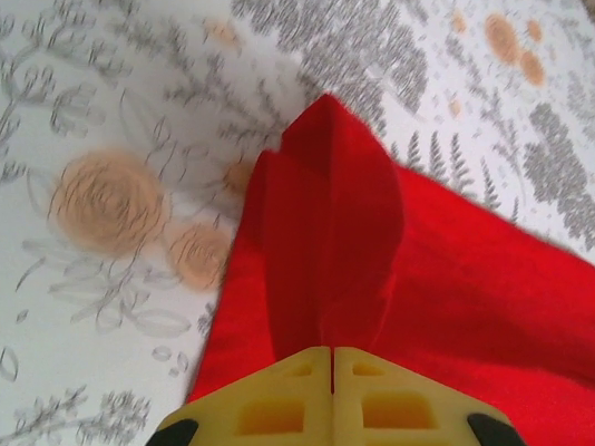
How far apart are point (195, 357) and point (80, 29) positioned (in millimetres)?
134

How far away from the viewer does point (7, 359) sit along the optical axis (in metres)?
0.145

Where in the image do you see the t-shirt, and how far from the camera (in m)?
(465, 309), 0.254 m

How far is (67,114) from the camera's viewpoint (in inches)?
6.37

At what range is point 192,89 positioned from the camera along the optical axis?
0.187 metres

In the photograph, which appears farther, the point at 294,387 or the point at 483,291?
the point at 483,291

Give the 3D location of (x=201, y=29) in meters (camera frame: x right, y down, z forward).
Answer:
(-0.043, -0.086, 0.193)

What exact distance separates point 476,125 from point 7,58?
26.1 cm

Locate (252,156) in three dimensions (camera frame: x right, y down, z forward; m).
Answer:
(-0.020, -0.030, 0.198)

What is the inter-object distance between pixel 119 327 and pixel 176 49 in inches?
4.54

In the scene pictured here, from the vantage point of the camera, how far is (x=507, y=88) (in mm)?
315

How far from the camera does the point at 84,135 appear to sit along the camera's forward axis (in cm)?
16.4

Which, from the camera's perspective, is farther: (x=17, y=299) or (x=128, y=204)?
(x=128, y=204)

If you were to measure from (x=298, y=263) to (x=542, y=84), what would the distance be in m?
0.287

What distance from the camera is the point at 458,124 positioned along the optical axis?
278 mm

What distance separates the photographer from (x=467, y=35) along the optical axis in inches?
11.70

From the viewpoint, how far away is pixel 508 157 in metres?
0.303

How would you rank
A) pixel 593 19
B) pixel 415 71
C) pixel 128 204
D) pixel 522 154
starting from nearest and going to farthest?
1. pixel 128 204
2. pixel 415 71
3. pixel 522 154
4. pixel 593 19
